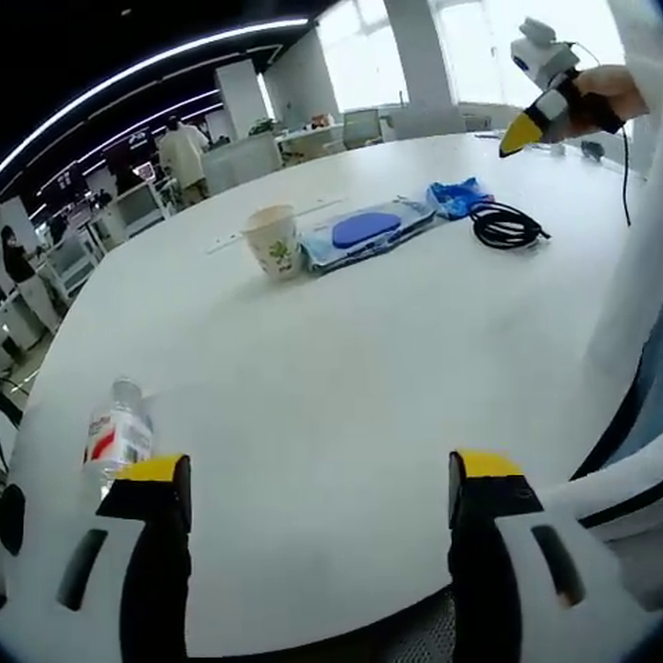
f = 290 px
**Grasp planning: width of the paper cup at pixel column 271, row 239?
[A] 4.7 inches
[B] 2.3 inches
[C] 9.8 inches**
B

**What distance separates the blue packet at pixel column 459, row 196 from the camera?
[A] 16.9 inches
[B] 29.9 inches**
A

**For this photo, is the white round table at pixel column 325, row 373 or the blue lid at pixel column 363, row 231 closer to the camera?
[A] the white round table
[B] the blue lid**
A

**hey which is further back, the red label at pixel column 113, row 428 or the paper cup at pixel column 271, row 239
[A] the red label
[B] the paper cup**
B

